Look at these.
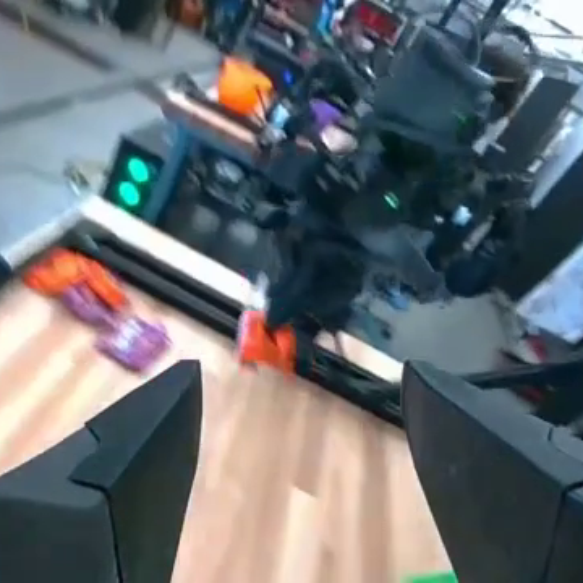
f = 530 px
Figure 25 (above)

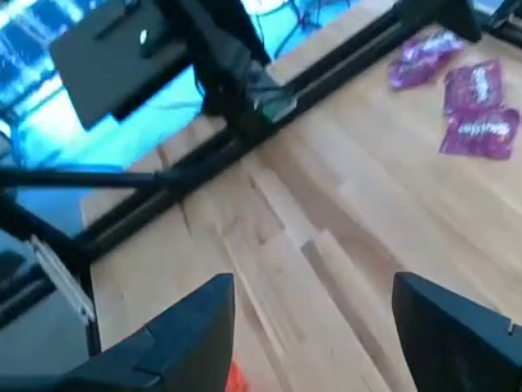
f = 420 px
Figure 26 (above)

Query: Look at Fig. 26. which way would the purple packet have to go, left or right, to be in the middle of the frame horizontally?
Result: Left
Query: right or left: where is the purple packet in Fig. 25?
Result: Left
